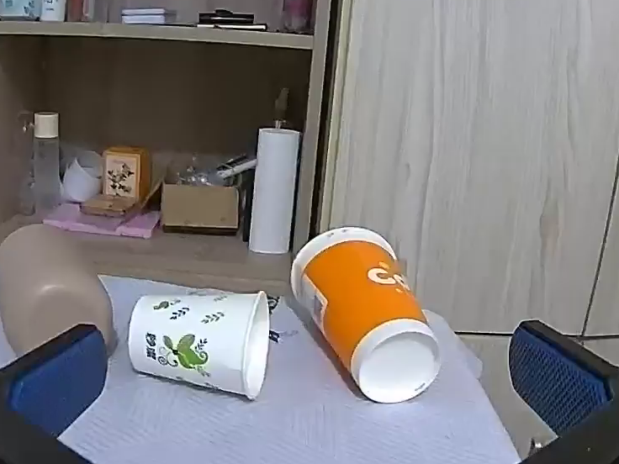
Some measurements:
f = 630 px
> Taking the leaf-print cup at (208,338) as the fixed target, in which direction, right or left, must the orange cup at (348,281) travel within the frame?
left
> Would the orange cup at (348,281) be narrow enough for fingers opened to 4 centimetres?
no
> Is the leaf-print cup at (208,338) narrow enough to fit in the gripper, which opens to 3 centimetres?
no
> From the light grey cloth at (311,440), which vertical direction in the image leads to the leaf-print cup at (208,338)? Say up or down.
up
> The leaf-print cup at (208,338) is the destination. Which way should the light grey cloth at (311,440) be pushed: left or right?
left
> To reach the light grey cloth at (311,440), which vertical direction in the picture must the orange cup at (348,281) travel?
down
